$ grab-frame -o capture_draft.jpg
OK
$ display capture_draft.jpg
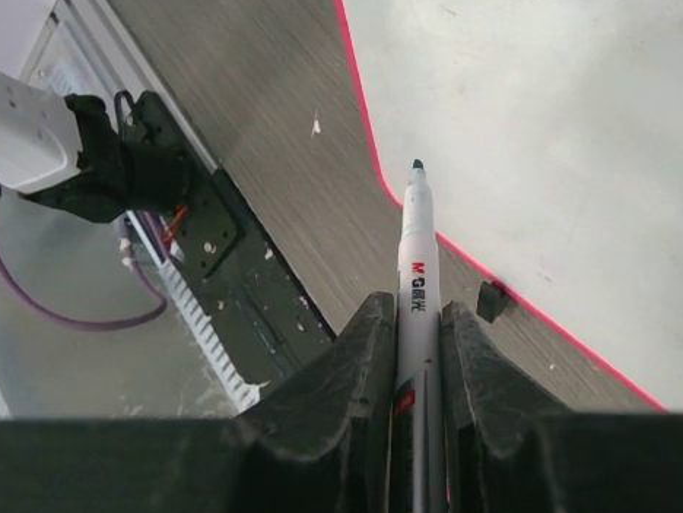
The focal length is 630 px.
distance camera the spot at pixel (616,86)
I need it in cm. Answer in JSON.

{"value_cm": 21.3}

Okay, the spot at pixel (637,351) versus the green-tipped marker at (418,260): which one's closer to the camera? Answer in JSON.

{"value": "green-tipped marker at (418,260)"}

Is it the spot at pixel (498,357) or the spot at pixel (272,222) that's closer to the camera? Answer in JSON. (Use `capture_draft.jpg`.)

{"value": "spot at pixel (498,357)"}

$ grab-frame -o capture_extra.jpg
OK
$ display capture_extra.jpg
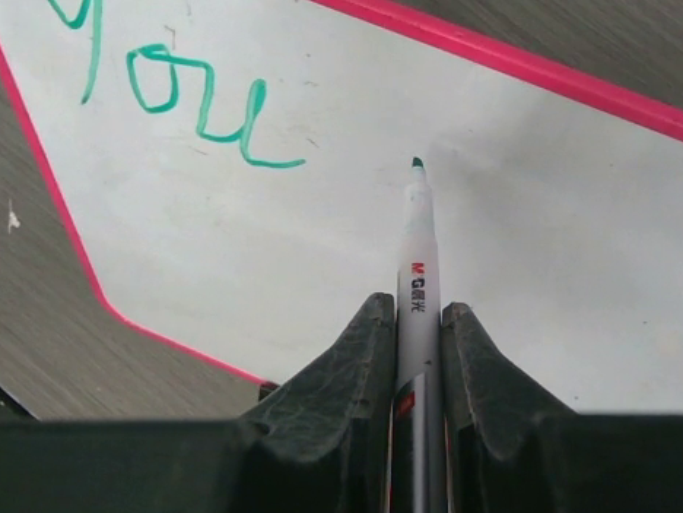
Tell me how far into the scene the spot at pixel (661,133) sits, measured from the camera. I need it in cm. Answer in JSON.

{"value_cm": 15.6}

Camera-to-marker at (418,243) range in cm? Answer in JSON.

{"value_cm": 15.2}

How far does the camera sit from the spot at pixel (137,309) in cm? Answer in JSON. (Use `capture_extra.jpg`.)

{"value_cm": 39.2}

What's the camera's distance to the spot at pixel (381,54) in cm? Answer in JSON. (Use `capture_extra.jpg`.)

{"value_cm": 17.6}

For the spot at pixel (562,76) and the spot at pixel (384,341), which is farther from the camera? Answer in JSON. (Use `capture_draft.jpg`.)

{"value": "spot at pixel (562,76)"}

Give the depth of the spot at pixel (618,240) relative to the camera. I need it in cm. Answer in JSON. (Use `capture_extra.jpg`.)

{"value_cm": 18.7}

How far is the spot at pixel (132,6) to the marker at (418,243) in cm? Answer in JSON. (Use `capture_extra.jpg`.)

{"value_cm": 12.7}

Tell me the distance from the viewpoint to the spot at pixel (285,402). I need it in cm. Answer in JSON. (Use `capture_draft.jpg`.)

{"value_cm": 8.8}

